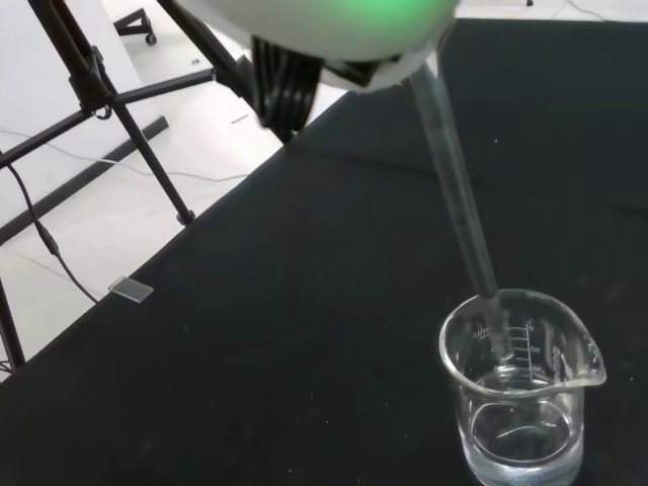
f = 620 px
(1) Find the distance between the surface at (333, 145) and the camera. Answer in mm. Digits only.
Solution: 666
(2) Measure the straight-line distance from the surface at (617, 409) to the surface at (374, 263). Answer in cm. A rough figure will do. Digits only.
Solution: 21
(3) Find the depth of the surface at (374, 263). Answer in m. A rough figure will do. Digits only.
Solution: 0.50
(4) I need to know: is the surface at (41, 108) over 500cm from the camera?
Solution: No
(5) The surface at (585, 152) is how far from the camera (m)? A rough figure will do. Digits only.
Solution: 0.55
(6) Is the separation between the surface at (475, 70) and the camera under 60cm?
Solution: No
